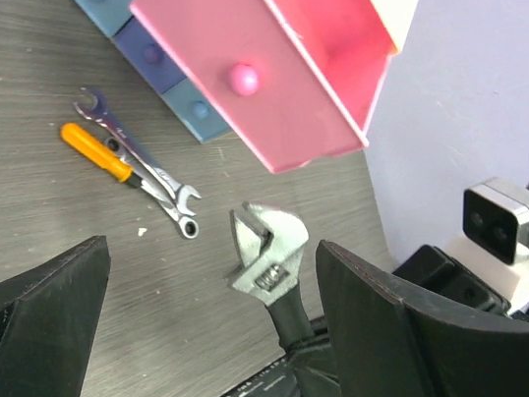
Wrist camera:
> Along the approach direction, how far is the pink drawer at pixel (242, 4) past the fingertips? Round it. Write numbers in words.
Twelve centimetres.
> How far left or right should I steer the arm to line up with the blue drawer at pixel (133, 40)? Round it. Write numbers in words.
Left by nine centimetres.
> How far should the hand move laterally to line up with the silver spanner at pixel (95, 111)? Round it. Write numbers in words.
Left by twelve centimetres.
> How far ahead, along the approach direction, is the orange-handled screwdriver at pixel (76, 137) from the gripper fingers? Round it. Write numbers in words.
Eighteen centimetres.
